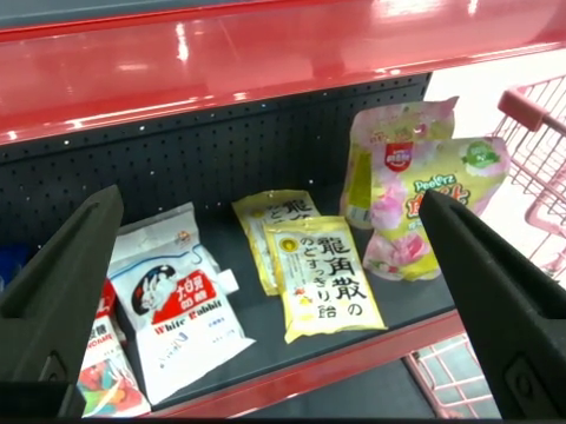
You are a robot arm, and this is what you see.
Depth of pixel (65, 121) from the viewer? about 0.149 m
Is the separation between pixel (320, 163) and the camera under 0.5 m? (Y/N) N
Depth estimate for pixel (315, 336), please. about 0.505 m
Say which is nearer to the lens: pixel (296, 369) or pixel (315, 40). pixel (315, 40)
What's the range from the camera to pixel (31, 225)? about 0.526 m
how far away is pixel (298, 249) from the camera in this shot about 0.571 m
